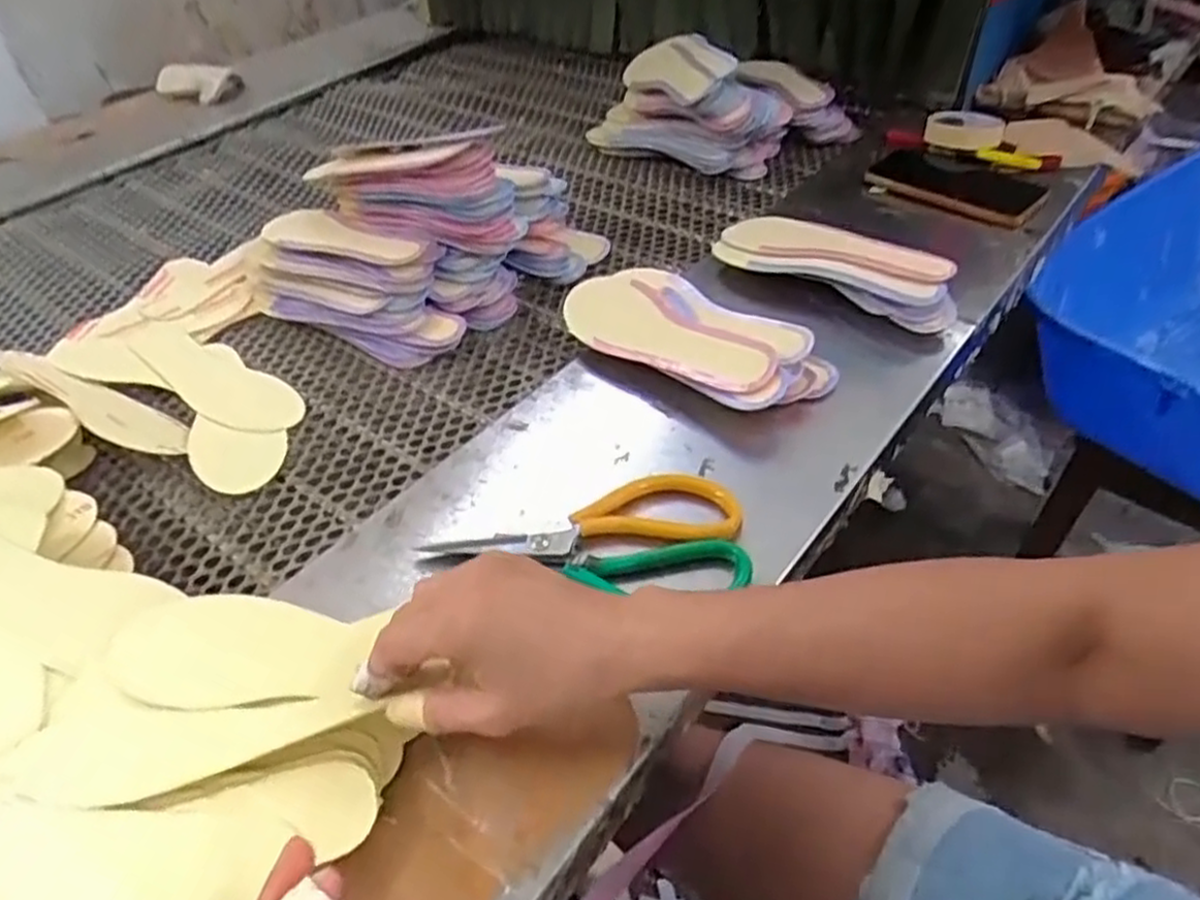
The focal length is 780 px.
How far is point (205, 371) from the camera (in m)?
0.65
